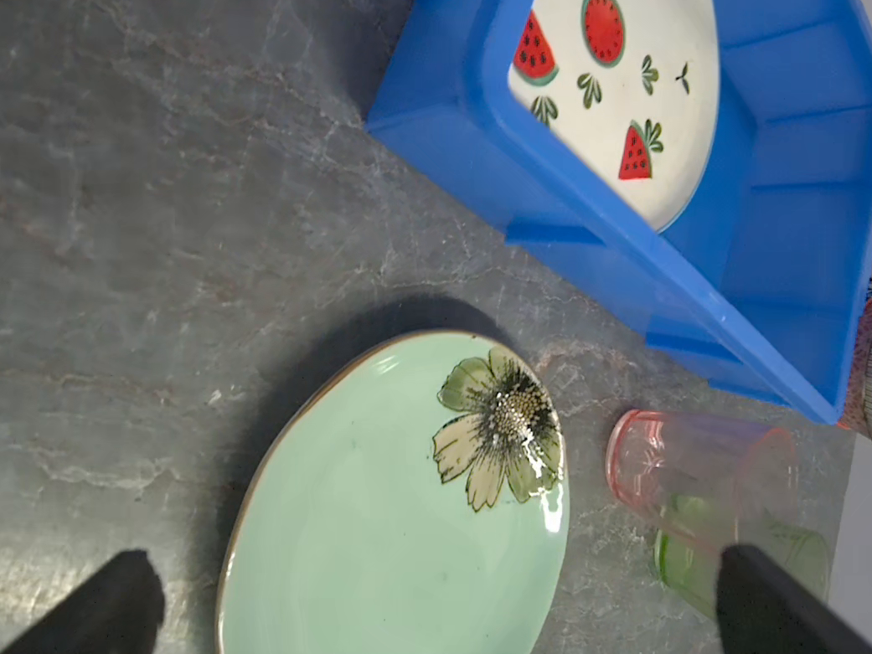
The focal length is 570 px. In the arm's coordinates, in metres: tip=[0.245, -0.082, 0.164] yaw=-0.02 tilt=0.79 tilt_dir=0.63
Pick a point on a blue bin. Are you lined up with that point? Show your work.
Blue bin: pixel (781, 279)
Spot straight below the gripper: (165, 398)
Gap right in the image ≈ 0.419 m
Gap up in the image ≈ 0.029 m
Image right, in the arm's axes = (cos(yaw), sin(yaw)) = (cos(-0.02), sin(-0.02)) = (1.000, -0.020)
Image up, in the arm's axes = (-sin(yaw), cos(yaw)) = (0.020, 1.000)
Move = gap right × image right + gap up × image up = 0.419 × (1.000, -0.020) + 0.029 × (0.020, 1.000) = (0.420, 0.021) m
Target = tip + move = (0.245, -0.082) + (0.420, 0.021) = (0.665, -0.061) m
Length of the move = √(0.420² + 0.021²) = 0.421 m
Lined up (within 0.02 m)? 0.421 ≥ 0.02, so no
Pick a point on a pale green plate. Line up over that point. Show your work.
Pale green plate: pixel (384, 589)
Spot straight below the gripper: (165, 398)
Gap right in the image ≈ 0.092 m
Gap up in the image ≈ -0.097 m
Image right, in the arm's axes = (cos(yaw), sin(yaw)) = (cos(-0.02), sin(-0.02)) = (1.000, -0.020)
Image up, in the arm's axes = (-sin(yaw), cos(yaw)) = (0.020, 1.000)
Move = gap right × image right + gap up × image up = 0.092 × (1.000, -0.020) + (-0.097) × (0.020, 1.000) = (0.090, -0.099) m
Target = tip + move = (0.245, -0.082) + (0.090, -0.099) = (0.335, -0.181) m
Length of the move = √(0.090² + (-0.099)²) = 0.134 m
Lined up before moving (within 0.02 m)? 0.134 ≥ 0.02, so no
